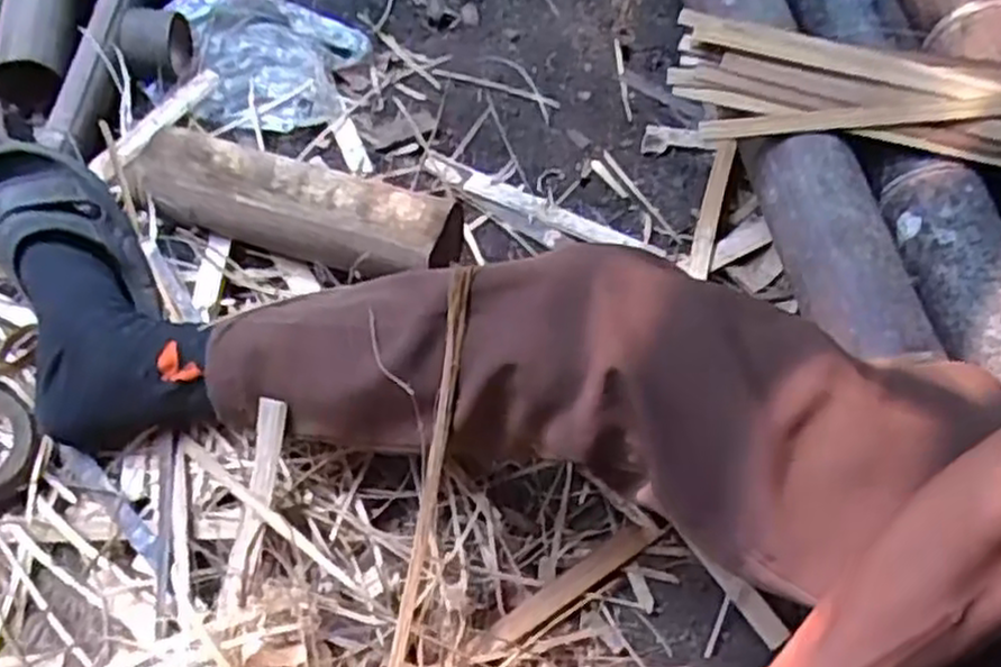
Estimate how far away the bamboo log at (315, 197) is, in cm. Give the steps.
Edges: (131, 164), (461, 252)
True span ≈ 30.5 cm
Span in pixels = √((461 − 131)² + (252 − 164)²) = 342 px
Focal length ≈ 850 px
Depth = focal length × true span ÷ span in pixels = 850 × 30.5 ÷ 342 = 75.8 cm
